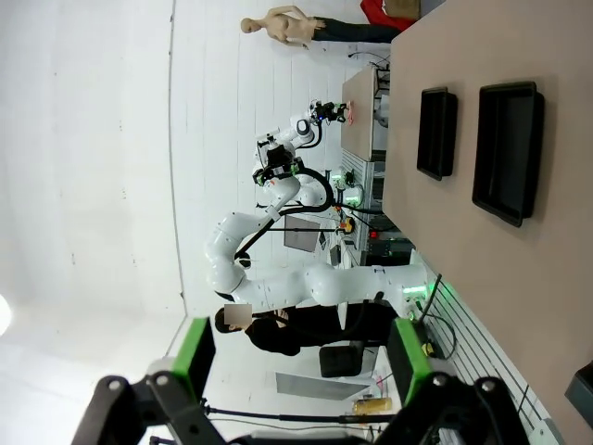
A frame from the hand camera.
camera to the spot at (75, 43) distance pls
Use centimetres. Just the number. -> 275.8
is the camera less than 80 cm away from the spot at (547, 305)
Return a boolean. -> true
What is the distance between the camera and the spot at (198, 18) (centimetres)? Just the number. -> 293.4
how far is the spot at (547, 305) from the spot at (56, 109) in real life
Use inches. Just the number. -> 171.9
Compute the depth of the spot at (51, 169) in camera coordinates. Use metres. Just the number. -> 3.154
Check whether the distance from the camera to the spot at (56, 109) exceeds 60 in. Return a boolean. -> true
